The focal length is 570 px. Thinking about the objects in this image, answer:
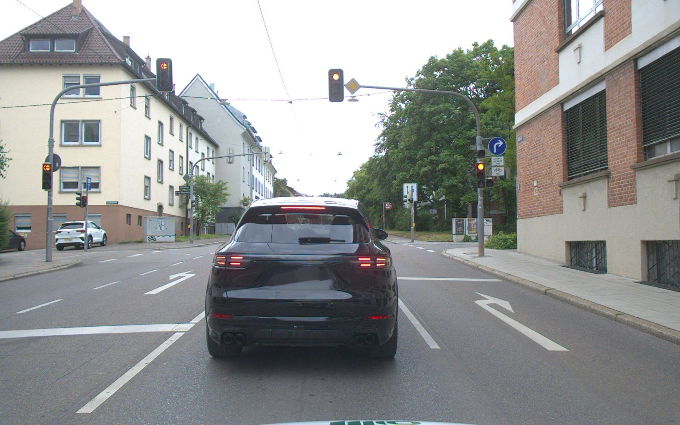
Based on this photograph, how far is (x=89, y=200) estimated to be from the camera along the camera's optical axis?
99.6 feet

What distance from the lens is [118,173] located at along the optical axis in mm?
36922

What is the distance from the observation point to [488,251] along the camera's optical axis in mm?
21109

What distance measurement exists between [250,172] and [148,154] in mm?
33330

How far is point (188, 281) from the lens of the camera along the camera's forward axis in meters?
13.0

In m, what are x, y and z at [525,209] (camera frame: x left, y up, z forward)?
(-6.09, -0.02, 19.34)

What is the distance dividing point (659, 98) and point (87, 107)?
114ft

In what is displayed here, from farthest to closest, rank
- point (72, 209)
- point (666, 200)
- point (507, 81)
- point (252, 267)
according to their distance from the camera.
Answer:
point (72, 209) > point (507, 81) > point (666, 200) > point (252, 267)

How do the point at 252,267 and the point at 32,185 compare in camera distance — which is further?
the point at 32,185

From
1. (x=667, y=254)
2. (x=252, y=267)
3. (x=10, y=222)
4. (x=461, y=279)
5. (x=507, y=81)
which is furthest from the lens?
(x=507, y=81)

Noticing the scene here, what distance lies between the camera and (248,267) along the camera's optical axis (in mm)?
5342

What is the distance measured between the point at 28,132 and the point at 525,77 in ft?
105

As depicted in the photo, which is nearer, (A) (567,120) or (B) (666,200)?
(B) (666,200)

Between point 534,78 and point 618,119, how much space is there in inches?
221

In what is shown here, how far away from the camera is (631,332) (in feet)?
25.4

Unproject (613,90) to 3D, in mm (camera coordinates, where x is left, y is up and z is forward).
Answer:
(-6244, 2625, 13315)

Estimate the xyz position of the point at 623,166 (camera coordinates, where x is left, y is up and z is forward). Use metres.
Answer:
(-6.26, 0.92, 12.87)

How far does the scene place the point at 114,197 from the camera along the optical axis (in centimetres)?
3681

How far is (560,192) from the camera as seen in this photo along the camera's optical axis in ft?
53.8

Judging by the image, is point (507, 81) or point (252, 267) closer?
point (252, 267)

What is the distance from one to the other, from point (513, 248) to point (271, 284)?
18717 mm

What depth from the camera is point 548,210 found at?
17.3m

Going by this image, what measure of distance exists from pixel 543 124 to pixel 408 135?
27080 millimetres
